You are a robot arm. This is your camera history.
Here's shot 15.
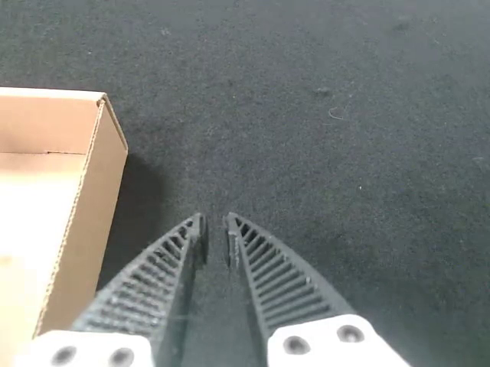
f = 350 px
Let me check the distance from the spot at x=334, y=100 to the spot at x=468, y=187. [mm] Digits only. 100
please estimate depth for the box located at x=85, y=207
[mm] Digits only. 157
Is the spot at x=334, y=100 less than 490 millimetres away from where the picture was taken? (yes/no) yes
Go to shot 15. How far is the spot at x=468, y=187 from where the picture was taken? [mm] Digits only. 210
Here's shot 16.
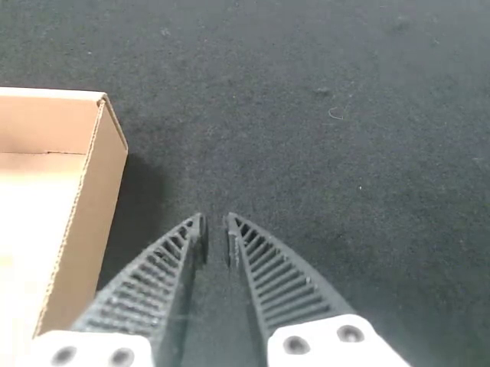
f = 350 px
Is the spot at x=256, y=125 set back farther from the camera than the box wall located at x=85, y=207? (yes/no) yes
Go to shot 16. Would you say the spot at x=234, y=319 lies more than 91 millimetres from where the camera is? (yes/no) yes
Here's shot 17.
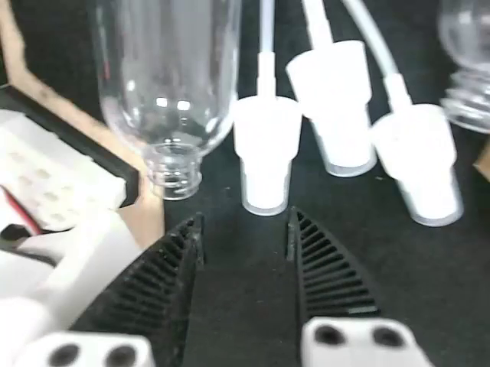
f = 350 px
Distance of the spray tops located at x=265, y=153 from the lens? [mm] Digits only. 127
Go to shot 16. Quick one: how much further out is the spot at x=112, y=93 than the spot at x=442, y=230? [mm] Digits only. 50
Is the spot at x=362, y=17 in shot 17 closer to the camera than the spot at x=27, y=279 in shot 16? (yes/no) yes
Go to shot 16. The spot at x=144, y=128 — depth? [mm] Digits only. 230
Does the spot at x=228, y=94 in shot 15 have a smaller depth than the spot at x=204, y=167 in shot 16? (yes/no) no
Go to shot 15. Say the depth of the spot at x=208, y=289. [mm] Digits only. 177
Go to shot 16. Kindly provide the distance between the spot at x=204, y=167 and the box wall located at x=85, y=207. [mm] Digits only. 77
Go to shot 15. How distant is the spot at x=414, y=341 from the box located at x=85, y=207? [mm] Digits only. 166
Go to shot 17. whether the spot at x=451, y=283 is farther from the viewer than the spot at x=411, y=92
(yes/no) yes
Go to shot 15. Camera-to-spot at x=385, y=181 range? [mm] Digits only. 211
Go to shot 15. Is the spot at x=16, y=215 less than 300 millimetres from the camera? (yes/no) yes
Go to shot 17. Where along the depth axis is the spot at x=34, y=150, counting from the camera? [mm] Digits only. 137
